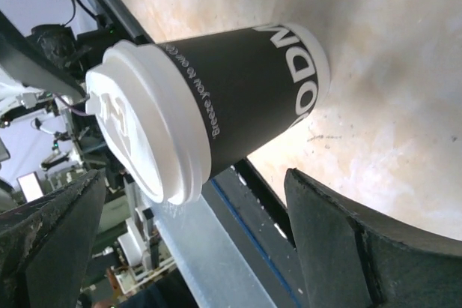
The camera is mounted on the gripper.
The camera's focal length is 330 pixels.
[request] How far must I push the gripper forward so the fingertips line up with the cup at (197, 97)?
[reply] About 2.2 cm.
